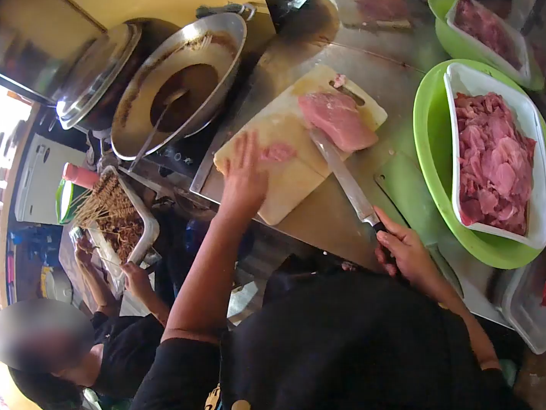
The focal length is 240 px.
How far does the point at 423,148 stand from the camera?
10.69 inches

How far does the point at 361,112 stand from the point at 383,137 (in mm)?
70

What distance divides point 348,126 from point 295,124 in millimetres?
103

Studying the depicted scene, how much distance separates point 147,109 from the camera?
60.2 centimetres

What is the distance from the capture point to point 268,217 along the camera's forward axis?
0.43 metres

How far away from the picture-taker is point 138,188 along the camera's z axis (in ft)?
2.43

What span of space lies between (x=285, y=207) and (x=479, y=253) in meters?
0.34

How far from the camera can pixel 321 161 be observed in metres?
0.42

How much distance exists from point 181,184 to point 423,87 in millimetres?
664

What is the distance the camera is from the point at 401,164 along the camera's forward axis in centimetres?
42.2

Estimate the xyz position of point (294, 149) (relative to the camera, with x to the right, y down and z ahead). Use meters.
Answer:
(0.039, -0.105, 0.436)

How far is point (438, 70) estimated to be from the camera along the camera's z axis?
28.3cm

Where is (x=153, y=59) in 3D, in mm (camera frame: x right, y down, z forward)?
(-386, -474, 582)

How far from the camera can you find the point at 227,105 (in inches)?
22.96

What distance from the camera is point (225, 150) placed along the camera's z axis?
0.44m

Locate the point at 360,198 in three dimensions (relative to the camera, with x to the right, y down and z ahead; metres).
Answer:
(0.142, -0.011, 0.366)

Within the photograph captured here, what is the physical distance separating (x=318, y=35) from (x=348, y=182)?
0.42m
